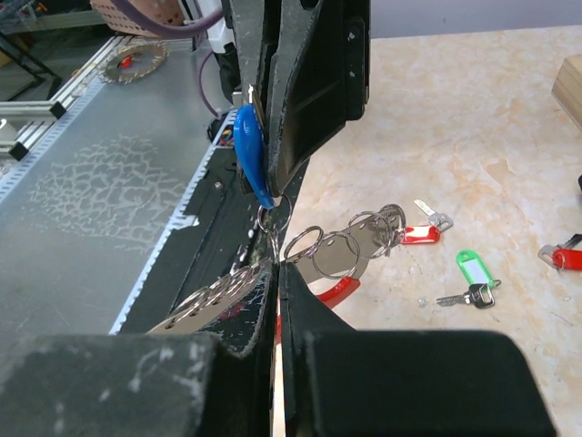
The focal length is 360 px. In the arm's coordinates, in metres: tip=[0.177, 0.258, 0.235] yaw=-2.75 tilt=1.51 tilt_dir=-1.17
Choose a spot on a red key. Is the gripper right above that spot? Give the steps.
Red key: at (423, 234)
Going straight down, the gripper lands at: (329, 387)
Error right in the picture ≈ 0.115 m
Error up in the picture ≈ 0.152 m
Picture right, in the arm's axes = (cos(yaw), sin(yaw)) = (cos(-2.75), sin(-2.75)) = (-0.924, -0.382)
Picture up, in the arm's axes = (-sin(yaw), cos(yaw)) = (0.382, -0.924)
Move = error right × picture right + error up × picture up = 0.115 × (-0.924, -0.382) + 0.152 × (0.382, -0.924) = (-0.048, -0.184) m
Goal = tip + move = (0.177, 0.258) + (-0.048, -0.184) = (0.129, 0.074) m
Distance to move = √((-0.048)² + (-0.184)²) = 0.190 m
Lined up (within 0.02 m)? 0.190 ≥ 0.02, so no
